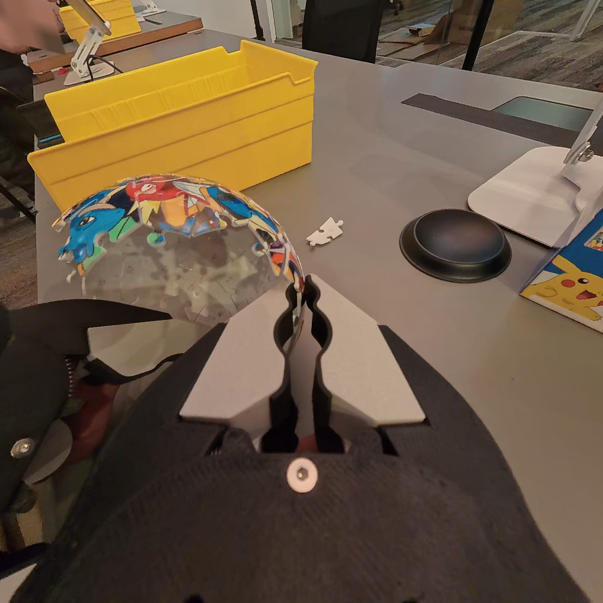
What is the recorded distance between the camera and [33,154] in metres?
0.204

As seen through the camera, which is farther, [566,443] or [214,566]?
[566,443]

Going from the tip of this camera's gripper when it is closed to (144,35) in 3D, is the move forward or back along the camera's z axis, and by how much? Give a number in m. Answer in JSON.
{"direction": "forward", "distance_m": 0.947}

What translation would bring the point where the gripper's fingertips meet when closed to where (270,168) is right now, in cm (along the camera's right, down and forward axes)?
(-4.0, -15.5, 17.1)

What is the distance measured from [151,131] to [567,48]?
397.0cm

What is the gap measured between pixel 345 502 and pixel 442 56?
381.7cm

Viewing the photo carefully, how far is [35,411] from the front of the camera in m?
0.092

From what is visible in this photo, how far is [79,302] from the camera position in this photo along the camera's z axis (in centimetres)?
11.7

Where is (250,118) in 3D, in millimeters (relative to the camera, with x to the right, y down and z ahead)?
(-54, -194, 268)

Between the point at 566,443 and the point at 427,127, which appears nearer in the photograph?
the point at 566,443

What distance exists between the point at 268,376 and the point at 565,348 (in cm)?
20.8

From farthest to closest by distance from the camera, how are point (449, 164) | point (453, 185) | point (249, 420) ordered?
point (449, 164)
point (453, 185)
point (249, 420)

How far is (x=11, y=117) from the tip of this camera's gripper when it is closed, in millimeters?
2065

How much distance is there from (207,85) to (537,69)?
3217 millimetres

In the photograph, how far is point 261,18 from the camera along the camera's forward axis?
3647 millimetres

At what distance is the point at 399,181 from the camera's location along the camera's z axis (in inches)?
11.83

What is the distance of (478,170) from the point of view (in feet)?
0.964

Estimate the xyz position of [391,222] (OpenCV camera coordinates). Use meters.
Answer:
(0.093, -0.081, 0.261)

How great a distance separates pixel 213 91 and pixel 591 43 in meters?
3.981

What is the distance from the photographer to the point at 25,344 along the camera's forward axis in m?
0.097

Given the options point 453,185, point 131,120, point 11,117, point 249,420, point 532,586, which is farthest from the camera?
point 11,117

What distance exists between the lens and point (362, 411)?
66mm

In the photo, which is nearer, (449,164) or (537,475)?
(537,475)

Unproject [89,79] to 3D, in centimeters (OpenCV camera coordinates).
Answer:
(-69.3, -72.7, 82.8)

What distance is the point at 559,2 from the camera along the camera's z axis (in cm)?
316.4

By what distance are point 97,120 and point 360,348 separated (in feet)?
1.574

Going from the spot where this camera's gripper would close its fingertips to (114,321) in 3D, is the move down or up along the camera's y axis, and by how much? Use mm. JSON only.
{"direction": "down", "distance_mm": 25}
